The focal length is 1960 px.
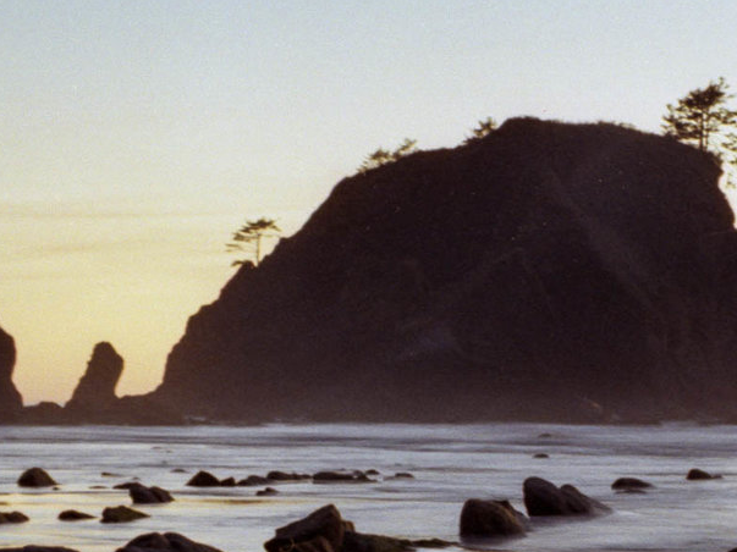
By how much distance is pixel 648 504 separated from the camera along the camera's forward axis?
26.4 metres

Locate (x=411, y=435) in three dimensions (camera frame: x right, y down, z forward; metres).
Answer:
(1.76, 6.30, 79.07)

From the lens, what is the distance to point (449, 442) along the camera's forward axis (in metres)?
65.5

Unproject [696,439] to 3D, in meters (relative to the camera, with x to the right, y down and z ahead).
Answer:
(12.00, 6.07, 72.29)

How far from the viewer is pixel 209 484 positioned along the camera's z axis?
31669 millimetres

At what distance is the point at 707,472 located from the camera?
127 feet

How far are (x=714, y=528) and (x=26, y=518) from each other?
7.42 metres

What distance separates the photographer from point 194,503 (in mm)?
26265

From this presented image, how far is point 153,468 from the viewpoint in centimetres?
4192

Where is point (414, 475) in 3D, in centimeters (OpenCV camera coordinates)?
(90, 374, 3747)

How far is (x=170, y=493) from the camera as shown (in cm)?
2792

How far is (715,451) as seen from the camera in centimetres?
5602

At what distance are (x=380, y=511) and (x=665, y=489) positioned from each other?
304 inches

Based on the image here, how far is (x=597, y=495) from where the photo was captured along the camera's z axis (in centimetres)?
3000
